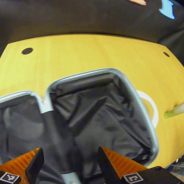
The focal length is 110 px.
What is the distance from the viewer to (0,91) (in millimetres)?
290

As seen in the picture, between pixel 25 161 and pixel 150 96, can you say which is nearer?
pixel 25 161

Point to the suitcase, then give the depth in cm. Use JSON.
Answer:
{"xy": [64, 128], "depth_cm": 23.1}

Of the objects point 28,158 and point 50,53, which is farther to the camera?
point 50,53

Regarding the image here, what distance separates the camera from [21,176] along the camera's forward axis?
0.051m

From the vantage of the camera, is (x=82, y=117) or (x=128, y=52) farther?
(x=128, y=52)

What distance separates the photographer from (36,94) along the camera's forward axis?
0.238 m

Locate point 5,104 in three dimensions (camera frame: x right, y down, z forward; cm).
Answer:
(-22.2, 3.1, 22.5)

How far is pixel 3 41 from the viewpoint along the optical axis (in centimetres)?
39.8

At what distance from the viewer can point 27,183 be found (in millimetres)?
51

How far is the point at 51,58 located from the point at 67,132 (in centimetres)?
32.6

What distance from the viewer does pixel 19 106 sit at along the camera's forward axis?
235 millimetres

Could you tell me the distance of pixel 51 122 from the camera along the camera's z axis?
207 millimetres

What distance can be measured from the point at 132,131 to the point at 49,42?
53.0 centimetres

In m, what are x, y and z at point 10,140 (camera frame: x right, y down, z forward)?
(-0.190, 0.128, 0.189)

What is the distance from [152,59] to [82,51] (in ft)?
1.223

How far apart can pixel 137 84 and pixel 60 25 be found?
453 mm

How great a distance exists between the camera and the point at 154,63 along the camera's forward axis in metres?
0.507
